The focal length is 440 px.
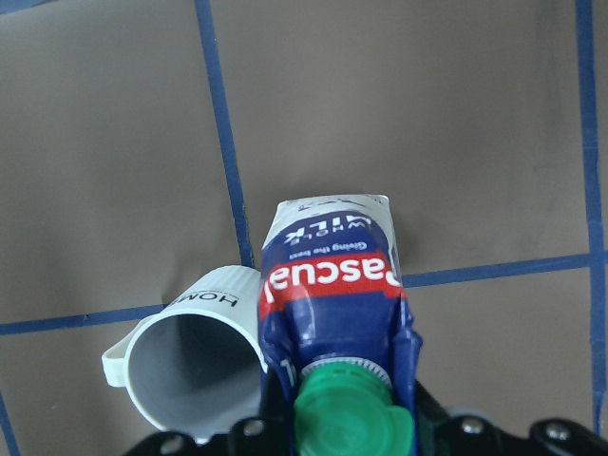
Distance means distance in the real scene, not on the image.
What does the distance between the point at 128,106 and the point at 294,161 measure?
4.96 inches

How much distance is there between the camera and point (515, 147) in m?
0.30

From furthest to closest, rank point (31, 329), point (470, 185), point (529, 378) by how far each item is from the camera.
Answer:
point (31, 329), point (529, 378), point (470, 185)

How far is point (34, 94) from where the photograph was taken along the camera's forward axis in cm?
32.2

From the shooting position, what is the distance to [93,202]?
0.33 m

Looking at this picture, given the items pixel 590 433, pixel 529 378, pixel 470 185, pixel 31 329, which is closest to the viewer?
pixel 590 433

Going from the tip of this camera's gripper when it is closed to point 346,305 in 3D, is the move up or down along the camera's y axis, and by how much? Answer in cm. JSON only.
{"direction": "up", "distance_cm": 3.3}

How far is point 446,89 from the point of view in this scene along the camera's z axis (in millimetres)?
294

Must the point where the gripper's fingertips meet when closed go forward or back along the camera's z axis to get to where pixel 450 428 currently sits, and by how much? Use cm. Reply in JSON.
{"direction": "back", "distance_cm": 4.9}

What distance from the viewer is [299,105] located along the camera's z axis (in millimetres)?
305

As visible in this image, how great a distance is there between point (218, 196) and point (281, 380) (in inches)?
8.20

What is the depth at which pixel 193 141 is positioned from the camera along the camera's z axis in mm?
317

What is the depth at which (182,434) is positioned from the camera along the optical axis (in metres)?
0.11

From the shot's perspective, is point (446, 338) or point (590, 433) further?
point (446, 338)

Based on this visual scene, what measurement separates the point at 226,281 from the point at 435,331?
6.22 inches

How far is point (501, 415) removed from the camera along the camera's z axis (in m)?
0.34

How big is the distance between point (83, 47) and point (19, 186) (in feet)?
0.38

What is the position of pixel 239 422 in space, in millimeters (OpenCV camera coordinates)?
(-17, 50, 115)

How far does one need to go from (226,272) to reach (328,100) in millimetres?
139

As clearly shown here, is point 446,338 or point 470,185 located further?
point 446,338

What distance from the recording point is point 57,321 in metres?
0.36

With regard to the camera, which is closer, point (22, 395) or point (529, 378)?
point (529, 378)

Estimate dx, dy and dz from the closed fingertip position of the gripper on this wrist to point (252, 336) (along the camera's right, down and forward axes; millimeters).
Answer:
(-40, 0, 72)

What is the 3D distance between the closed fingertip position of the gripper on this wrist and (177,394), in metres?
0.16

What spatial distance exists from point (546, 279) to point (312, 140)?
193 mm

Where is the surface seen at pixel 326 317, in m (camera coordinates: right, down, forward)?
(0.006, 0.028, 0.138)

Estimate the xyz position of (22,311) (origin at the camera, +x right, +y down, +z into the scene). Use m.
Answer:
(-0.232, 0.068, 0.359)
